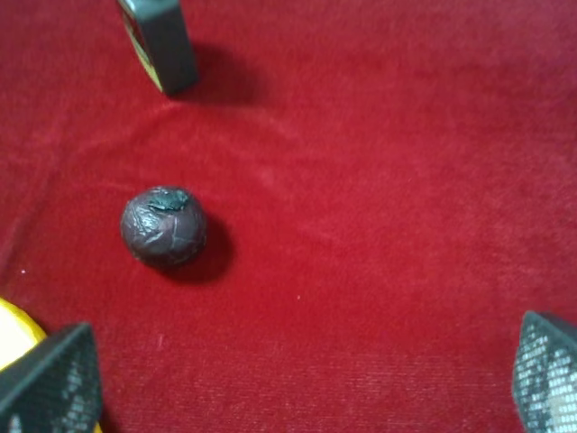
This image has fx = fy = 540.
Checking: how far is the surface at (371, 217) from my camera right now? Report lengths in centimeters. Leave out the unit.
42.0

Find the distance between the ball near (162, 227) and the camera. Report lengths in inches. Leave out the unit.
14.2

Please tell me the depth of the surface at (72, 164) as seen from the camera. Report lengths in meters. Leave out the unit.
0.440

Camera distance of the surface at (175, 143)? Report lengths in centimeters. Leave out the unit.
44.7

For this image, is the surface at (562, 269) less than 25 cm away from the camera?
no

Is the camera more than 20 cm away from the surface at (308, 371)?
yes

